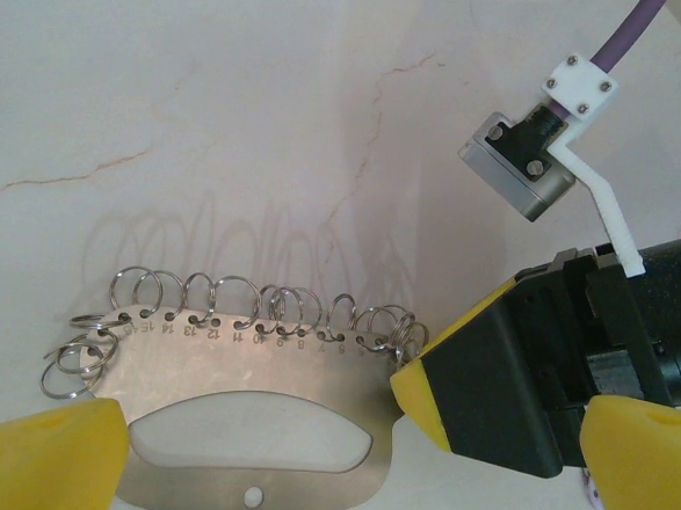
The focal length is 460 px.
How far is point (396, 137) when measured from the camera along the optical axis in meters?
0.299

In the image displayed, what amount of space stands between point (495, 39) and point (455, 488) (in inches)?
13.92

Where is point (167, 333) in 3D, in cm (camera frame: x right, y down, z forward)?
(-7.5, 3.4, 20.0)

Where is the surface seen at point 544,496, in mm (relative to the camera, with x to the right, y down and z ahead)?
(102, 121, 226)

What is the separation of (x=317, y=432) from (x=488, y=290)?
0.434 ft

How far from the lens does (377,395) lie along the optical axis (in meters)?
0.219

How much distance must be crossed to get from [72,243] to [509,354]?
7.39 inches

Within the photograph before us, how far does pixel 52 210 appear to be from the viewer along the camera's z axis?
20.7cm

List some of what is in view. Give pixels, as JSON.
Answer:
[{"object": "keyring", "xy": [265, 368]}]

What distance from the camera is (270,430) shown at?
0.649ft

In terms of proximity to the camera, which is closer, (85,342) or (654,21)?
(85,342)

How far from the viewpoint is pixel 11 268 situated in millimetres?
192

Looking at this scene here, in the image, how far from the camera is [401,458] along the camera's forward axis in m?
0.211

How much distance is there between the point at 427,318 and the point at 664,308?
0.392ft

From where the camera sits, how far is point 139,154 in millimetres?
234

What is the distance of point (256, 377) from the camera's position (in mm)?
205

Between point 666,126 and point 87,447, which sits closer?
point 87,447

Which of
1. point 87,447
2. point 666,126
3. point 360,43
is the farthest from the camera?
point 666,126
